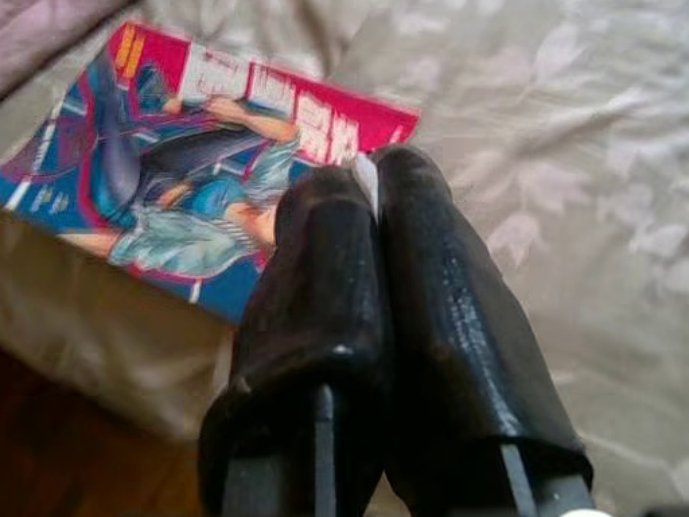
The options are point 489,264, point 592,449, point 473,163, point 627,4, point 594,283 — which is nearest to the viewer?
point 489,264

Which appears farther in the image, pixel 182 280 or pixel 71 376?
pixel 71 376

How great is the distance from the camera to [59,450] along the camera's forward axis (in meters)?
0.793

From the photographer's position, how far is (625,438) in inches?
9.89

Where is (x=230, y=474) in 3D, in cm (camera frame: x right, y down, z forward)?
(-1.5, 2.8, 7.2)

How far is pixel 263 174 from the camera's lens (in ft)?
0.992

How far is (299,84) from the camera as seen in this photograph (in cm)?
32.4

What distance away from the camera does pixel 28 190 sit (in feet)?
1.003

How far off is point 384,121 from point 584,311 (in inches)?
5.87

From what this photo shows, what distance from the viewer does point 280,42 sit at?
1.159 ft

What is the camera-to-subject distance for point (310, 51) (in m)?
0.347

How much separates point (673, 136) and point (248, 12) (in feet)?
0.928

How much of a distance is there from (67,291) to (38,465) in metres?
0.623

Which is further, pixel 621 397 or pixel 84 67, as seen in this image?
pixel 84 67

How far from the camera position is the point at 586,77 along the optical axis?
328mm

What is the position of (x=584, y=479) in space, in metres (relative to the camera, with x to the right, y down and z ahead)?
(0.032, 0.030, 0.072)

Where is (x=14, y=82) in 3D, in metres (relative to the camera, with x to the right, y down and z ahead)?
(-0.216, -0.115, 0.353)

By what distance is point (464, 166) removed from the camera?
0.310 metres

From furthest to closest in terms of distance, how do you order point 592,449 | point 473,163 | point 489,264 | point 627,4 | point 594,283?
point 627,4 → point 473,163 → point 594,283 → point 592,449 → point 489,264

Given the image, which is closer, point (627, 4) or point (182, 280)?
point (182, 280)

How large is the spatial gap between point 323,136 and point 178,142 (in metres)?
0.086

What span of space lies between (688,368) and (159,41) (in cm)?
35.8
